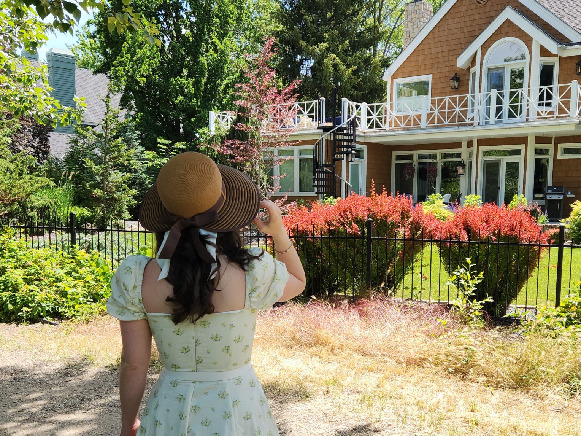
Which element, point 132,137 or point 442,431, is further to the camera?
point 132,137

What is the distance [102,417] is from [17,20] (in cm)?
518

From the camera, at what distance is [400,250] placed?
8.90 meters

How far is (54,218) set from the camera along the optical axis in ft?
56.1

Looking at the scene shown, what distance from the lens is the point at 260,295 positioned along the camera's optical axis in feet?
7.16

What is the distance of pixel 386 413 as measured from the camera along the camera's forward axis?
503 centimetres

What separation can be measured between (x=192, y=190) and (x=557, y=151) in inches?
827

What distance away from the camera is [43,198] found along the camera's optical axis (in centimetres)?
1678

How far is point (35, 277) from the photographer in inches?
355

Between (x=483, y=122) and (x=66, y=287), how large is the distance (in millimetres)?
16322

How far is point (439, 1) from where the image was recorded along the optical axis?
1468 inches

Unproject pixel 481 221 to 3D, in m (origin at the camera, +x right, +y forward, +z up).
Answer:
(2.64, 8.32, -0.05)

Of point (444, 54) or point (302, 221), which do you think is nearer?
point (302, 221)

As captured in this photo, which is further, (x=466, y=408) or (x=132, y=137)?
(x=132, y=137)

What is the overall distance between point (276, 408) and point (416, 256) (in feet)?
15.7

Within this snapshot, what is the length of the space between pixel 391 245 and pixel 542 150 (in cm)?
1439

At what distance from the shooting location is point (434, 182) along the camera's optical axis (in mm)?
23881

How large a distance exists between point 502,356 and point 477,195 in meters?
16.1

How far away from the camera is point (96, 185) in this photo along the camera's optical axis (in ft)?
62.9

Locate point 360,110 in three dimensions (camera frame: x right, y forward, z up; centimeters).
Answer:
(283, 2489, 428)

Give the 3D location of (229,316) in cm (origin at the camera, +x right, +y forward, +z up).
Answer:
(-21, 212, -34)

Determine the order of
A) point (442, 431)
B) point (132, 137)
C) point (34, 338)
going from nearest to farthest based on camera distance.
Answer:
point (442, 431) < point (34, 338) < point (132, 137)

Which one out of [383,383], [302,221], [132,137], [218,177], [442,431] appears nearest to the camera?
[218,177]
